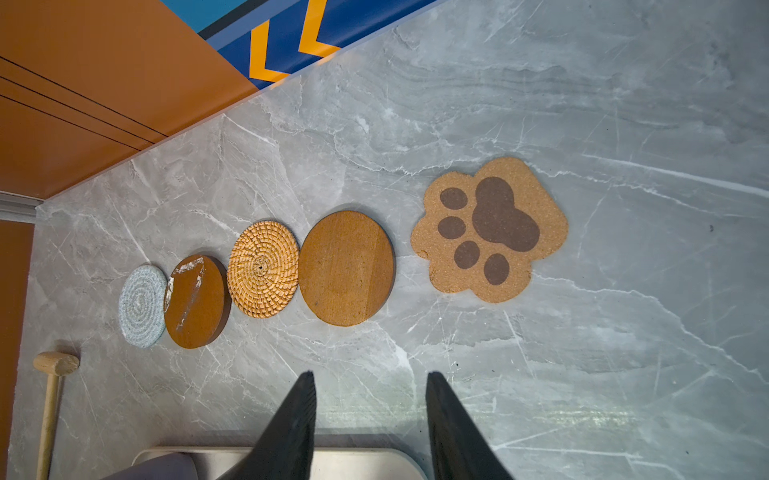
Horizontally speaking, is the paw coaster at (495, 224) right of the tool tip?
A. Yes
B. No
A.
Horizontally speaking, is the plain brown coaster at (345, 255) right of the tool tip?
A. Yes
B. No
B.
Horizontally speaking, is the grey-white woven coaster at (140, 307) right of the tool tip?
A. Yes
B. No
B.
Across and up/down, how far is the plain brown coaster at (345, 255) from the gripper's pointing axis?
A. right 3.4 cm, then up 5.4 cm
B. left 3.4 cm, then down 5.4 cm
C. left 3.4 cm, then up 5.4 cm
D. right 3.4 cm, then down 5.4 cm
B.
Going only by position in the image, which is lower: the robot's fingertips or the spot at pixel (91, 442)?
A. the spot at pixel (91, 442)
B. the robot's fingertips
A.
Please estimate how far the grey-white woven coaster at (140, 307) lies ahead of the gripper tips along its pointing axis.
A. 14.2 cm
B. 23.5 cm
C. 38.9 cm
B.
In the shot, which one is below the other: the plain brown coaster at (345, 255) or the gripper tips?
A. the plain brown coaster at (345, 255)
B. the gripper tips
B.
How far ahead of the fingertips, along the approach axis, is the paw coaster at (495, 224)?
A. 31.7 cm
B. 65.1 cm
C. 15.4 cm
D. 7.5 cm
C.
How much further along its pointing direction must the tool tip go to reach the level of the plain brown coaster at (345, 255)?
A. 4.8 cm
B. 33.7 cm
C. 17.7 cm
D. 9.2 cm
C.
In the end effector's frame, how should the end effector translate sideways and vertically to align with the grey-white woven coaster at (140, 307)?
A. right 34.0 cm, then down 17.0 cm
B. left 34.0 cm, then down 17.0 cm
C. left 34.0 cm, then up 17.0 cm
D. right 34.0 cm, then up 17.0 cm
B.
